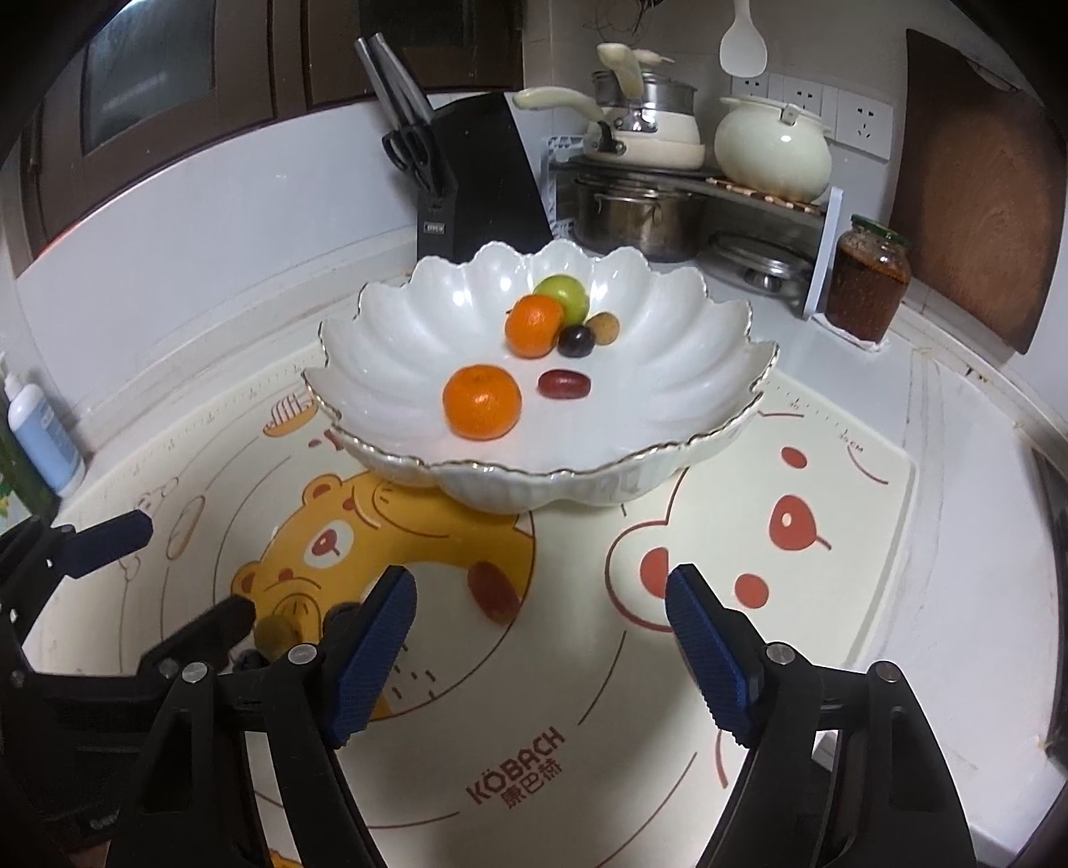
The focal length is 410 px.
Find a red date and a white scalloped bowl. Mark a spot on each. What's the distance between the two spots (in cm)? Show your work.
Red date: at (558, 384), depth ≈ 26.2 cm
White scalloped bowl: at (676, 387), depth ≈ 27.1 cm
Difference in the image plane ≈ 8.3 cm
Depth difference = 27.1 − 26.2 = 0.9 cm
Total distance = √(difference in the image plane² + depth difference²) = √(8.3² + 0.9²) = 8.3 cm
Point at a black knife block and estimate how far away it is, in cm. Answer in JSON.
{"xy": [491, 200], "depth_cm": 40.3}
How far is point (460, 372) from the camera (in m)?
0.234
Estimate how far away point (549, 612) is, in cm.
17.8
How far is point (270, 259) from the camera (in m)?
0.364
